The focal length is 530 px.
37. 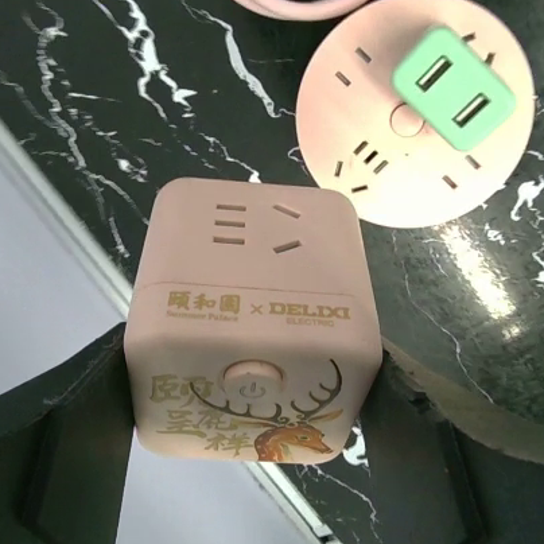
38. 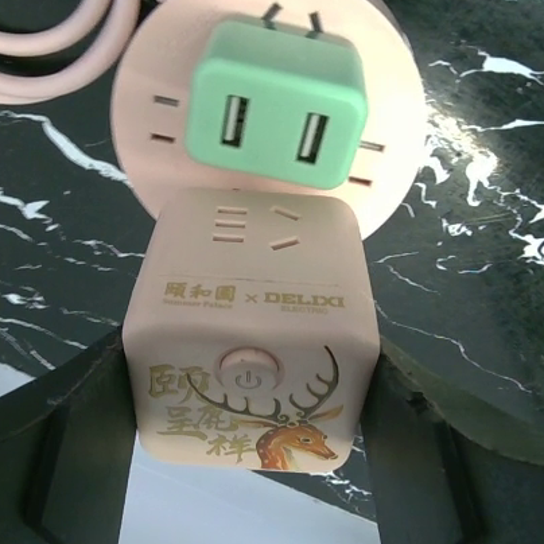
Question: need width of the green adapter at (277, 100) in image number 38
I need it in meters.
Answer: Probably around 0.040 meters.

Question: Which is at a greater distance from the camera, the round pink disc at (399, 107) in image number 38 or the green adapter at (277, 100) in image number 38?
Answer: The round pink disc, I'd say.

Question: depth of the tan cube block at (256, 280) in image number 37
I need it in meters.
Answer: Roughly 0.117 meters from the viewpoint.

